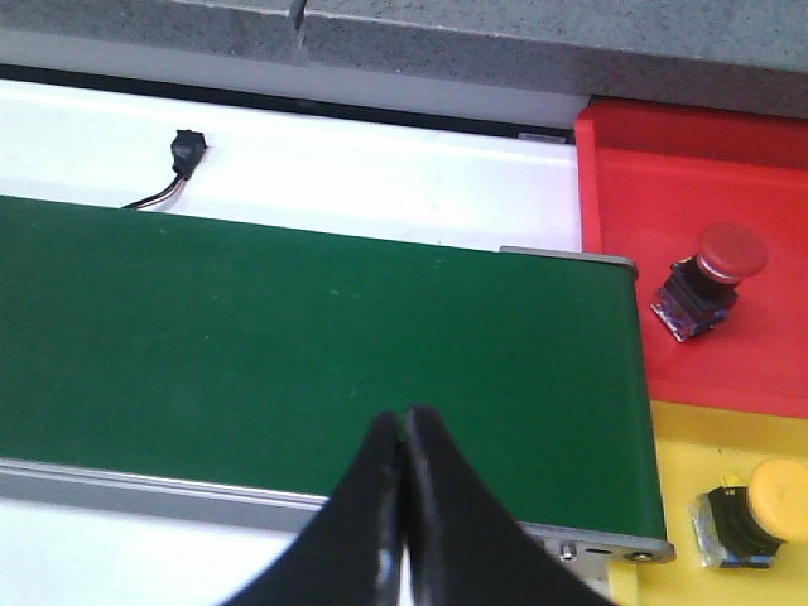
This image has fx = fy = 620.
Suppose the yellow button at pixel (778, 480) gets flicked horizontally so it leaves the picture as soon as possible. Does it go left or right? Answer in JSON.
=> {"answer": "right"}
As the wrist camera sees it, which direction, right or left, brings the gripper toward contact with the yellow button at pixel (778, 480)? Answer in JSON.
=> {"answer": "right"}
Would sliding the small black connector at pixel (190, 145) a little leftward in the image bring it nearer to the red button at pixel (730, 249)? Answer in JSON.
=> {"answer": "no"}
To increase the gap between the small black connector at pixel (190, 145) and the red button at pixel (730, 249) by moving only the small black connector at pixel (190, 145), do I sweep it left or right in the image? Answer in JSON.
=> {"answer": "left"}
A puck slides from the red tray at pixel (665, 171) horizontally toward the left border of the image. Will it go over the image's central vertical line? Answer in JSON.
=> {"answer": "yes"}
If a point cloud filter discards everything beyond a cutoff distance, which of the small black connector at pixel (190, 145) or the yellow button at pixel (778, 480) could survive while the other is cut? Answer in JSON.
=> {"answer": "the yellow button"}
